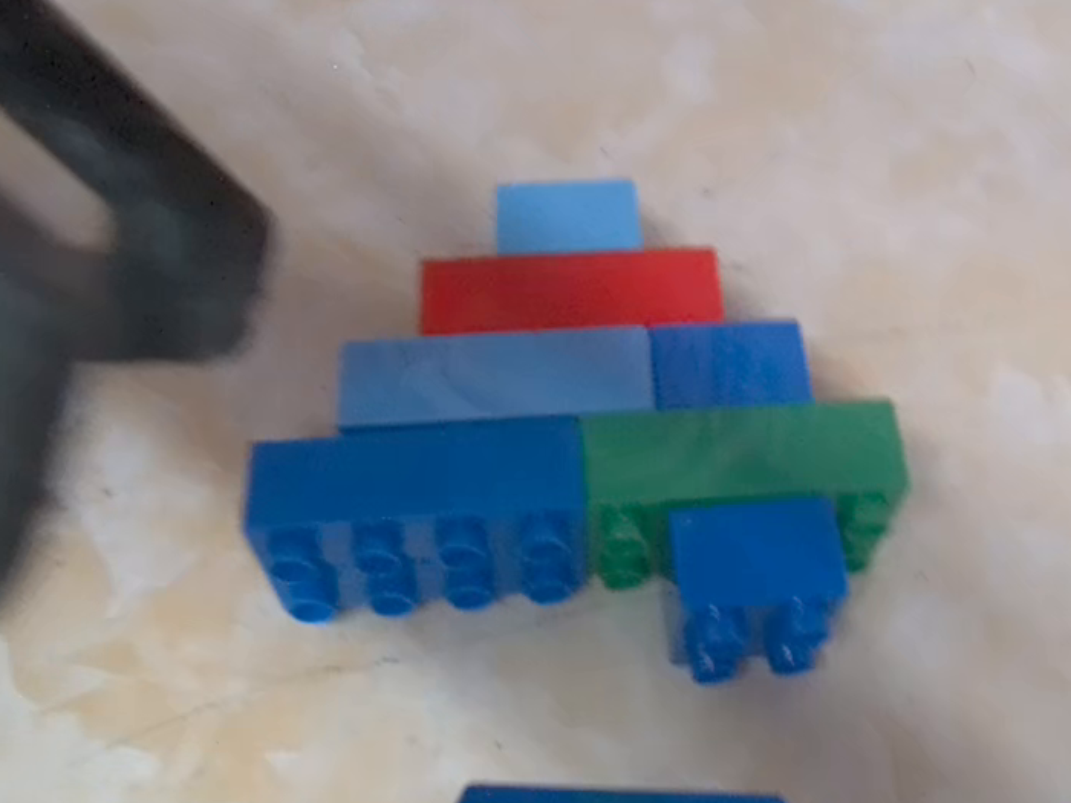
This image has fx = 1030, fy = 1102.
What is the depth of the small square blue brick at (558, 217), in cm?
23.2
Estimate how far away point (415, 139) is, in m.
0.279
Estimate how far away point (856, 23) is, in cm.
30.1
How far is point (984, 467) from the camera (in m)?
0.236
